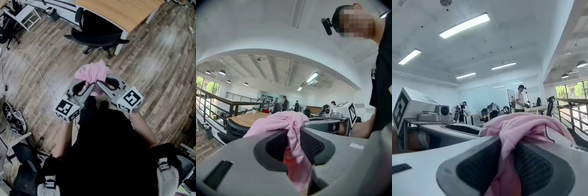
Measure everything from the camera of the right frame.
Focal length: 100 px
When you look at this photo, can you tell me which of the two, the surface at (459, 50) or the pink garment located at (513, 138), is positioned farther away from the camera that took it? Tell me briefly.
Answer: The surface at (459, 50) is farther.
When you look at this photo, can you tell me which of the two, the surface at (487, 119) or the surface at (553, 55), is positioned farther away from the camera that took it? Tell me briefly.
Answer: The surface at (487, 119) is farther.
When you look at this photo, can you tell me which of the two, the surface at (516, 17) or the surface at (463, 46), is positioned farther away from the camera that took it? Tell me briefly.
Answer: The surface at (463, 46) is farther.
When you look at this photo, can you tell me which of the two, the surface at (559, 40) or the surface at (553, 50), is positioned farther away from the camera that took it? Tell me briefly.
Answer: The surface at (553, 50) is farther.
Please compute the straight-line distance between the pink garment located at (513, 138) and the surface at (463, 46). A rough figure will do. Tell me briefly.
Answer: Just about 4.9 m.
